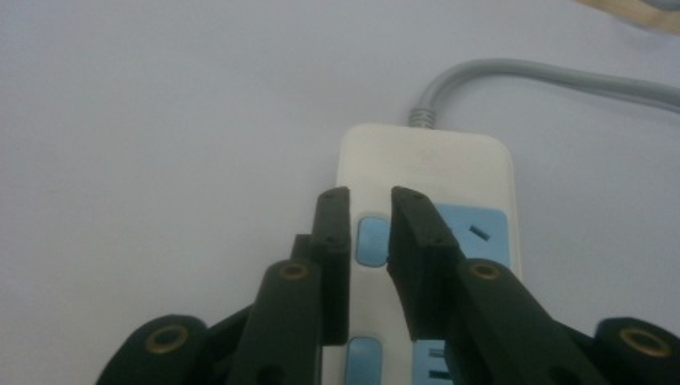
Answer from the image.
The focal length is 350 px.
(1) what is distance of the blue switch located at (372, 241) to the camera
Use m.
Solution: 0.130 m.
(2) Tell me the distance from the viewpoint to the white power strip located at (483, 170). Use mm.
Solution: 143 mm.
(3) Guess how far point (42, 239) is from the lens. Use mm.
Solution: 155 mm.
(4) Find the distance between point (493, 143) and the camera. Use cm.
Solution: 14.8 cm.
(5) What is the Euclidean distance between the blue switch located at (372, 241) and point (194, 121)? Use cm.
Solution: 11.5 cm.
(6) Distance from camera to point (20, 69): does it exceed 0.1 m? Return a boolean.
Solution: True
